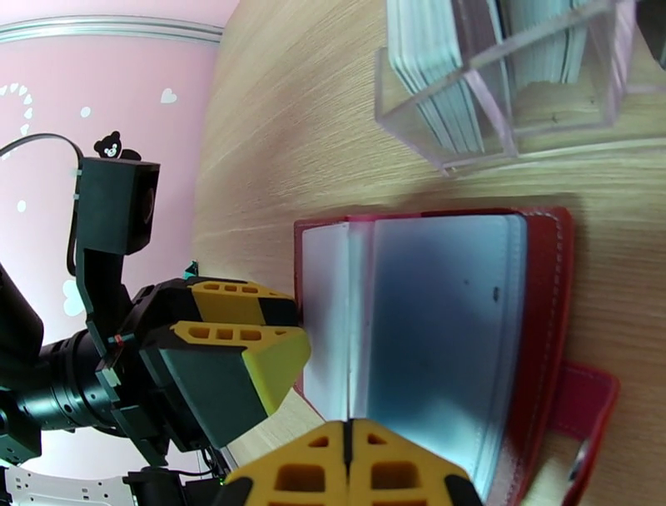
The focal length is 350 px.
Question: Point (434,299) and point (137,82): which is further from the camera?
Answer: Point (137,82)

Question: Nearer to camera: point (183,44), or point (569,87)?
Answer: Point (569,87)

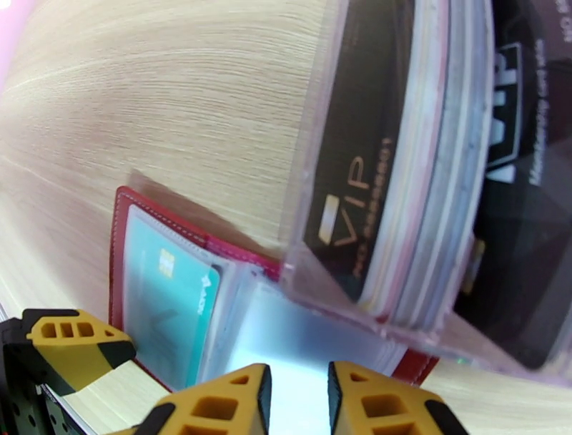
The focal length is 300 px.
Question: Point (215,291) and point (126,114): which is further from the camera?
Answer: Point (126,114)

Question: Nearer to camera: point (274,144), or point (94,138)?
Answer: Point (274,144)

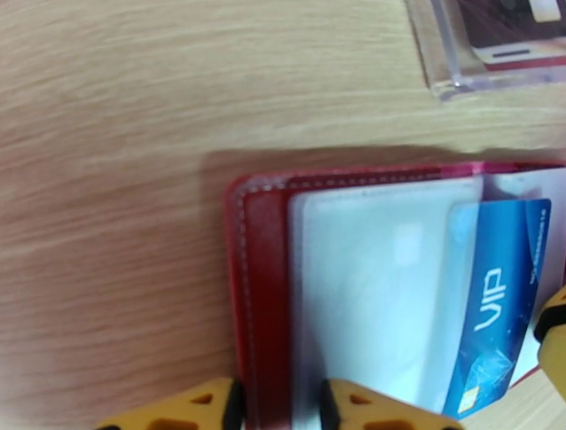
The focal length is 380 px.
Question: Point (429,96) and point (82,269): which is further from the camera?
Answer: Point (429,96)

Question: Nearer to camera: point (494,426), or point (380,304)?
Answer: Point (380,304)

